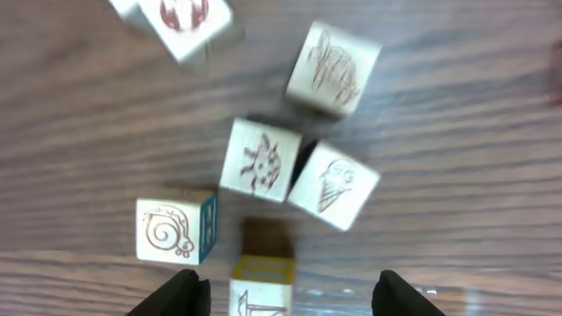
[request] is the camera less than 8 cm away from the point at <338, 76>
[reply] No.
[request] Distance of the point at <462, 199> from the lens? Use centimeters.
[reply] 17.2
[request] For this image, determine the depth of the point at <519, 248>. Use centimeters.
[reply] 17.2
[request] Need depth of the point at <127, 46> from the camera. Use centimeters.
[reply] 17.8
[request] What's the camera depth reading for the point at <381, 72>? Use centimeters.
[reply] 16.9
[request] What depth does the camera see the point at <451, 260> at? Use centimeters.
[reply] 17.6
